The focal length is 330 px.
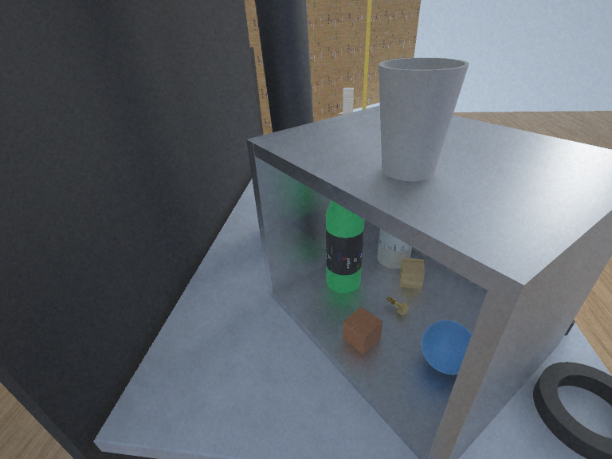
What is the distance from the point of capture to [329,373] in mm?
463

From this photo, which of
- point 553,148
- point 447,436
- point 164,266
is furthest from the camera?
point 164,266

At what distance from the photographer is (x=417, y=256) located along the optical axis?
0.64 metres

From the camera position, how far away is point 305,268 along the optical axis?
600 millimetres

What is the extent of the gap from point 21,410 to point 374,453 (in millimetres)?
1647

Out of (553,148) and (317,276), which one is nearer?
(553,148)

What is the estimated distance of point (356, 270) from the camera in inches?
21.54

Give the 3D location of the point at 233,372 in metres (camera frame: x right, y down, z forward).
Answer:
(-0.103, 0.203, 0.470)

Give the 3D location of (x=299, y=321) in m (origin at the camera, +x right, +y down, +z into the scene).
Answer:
(-0.010, 0.145, 0.523)

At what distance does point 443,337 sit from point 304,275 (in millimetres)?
266

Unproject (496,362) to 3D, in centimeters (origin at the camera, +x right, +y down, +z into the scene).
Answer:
(14.3, 10.0, 25.1)

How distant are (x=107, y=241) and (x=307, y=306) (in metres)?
0.30

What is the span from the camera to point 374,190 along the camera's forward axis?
30.5 centimetres

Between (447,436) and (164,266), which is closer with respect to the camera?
(447,436)

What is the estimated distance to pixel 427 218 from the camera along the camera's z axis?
26.3cm

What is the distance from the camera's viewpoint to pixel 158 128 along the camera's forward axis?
0.54m

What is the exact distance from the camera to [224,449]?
388mm

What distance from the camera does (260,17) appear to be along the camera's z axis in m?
0.50

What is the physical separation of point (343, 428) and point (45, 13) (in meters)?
0.56

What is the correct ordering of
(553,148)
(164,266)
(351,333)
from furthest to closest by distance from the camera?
(164,266), (351,333), (553,148)

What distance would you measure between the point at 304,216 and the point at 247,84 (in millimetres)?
624

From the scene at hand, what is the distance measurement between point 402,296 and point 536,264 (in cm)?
35.4

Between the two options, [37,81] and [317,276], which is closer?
[37,81]
